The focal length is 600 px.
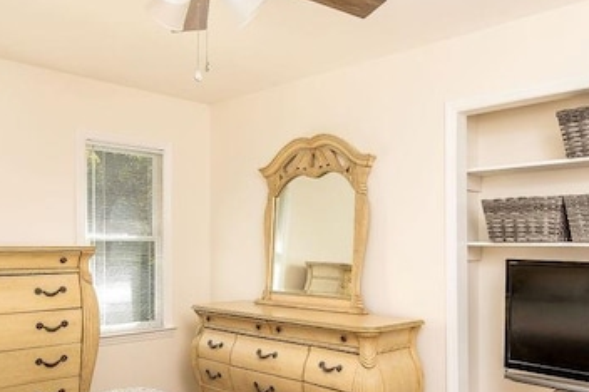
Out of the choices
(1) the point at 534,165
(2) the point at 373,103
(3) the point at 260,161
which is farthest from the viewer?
(3) the point at 260,161

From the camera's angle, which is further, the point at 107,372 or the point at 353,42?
the point at 107,372

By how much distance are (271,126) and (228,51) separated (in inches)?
34.5

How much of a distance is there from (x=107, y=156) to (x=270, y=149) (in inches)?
44.2

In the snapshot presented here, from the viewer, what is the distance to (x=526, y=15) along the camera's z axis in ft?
9.79

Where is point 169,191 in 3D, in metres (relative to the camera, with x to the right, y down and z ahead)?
(-0.92, -0.02, 4.47)

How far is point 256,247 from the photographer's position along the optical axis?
435 centimetres

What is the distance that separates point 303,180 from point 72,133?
5.06 ft

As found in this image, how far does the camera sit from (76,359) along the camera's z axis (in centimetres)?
336

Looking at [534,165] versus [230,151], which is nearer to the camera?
[534,165]

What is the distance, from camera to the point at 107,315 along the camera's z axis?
4.11 meters

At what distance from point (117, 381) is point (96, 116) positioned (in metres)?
1.80

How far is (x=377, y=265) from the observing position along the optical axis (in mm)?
3586

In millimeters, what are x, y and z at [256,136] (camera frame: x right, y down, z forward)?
(-270, -425, 4404)

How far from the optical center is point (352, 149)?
368 cm

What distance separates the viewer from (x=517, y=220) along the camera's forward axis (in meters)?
2.97

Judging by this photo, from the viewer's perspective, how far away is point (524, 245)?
294 centimetres

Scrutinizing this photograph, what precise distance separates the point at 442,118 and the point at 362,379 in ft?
4.86

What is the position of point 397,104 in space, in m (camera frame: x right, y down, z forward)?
(0.61, -0.53, 3.54)

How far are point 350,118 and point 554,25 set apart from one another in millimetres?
1303

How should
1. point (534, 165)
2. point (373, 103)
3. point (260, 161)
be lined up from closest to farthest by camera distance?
point (534, 165) < point (373, 103) < point (260, 161)

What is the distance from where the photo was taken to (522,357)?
9.49ft

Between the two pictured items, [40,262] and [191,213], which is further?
[191,213]
